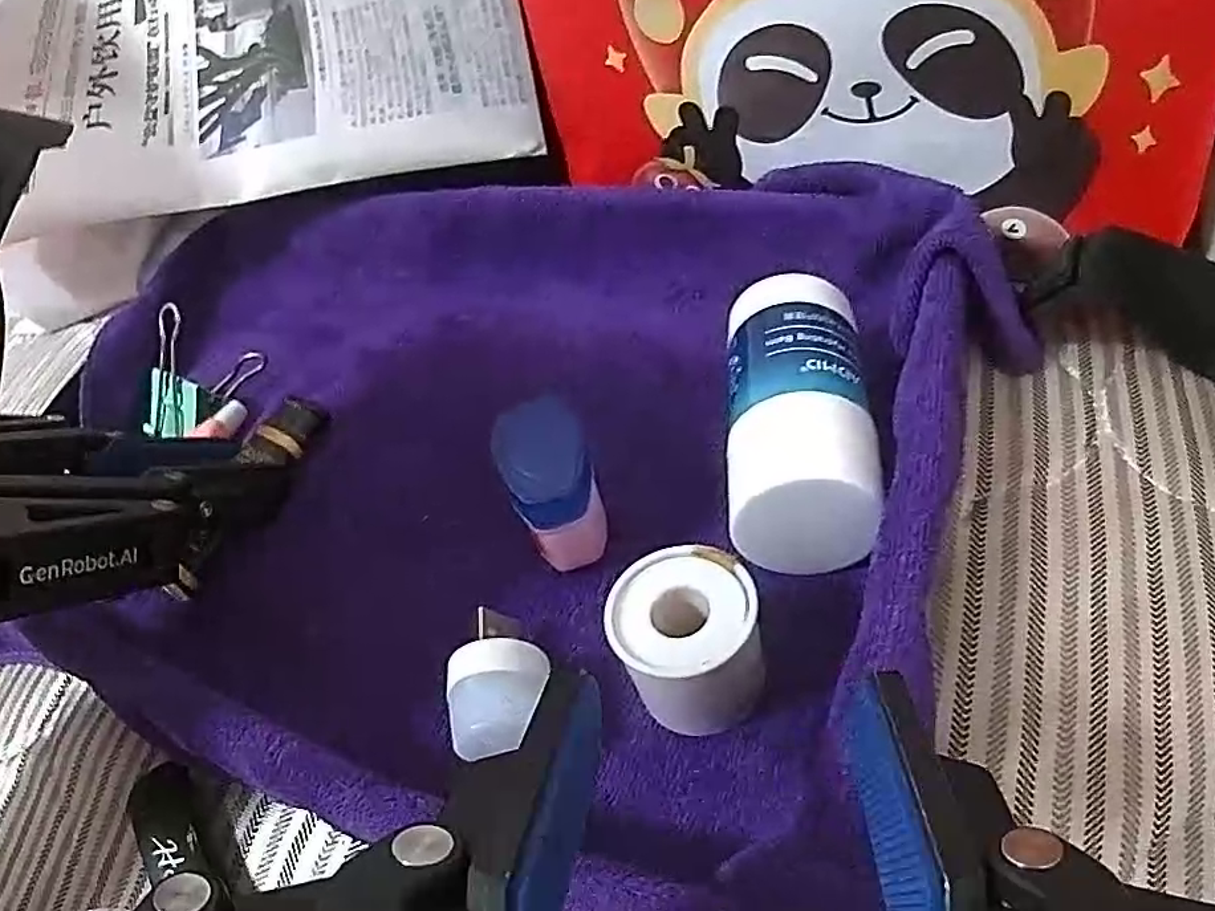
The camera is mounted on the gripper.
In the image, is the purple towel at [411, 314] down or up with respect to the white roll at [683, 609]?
up
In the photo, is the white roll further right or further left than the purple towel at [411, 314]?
right
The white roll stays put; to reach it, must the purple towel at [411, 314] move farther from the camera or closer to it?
closer
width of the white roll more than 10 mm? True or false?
true
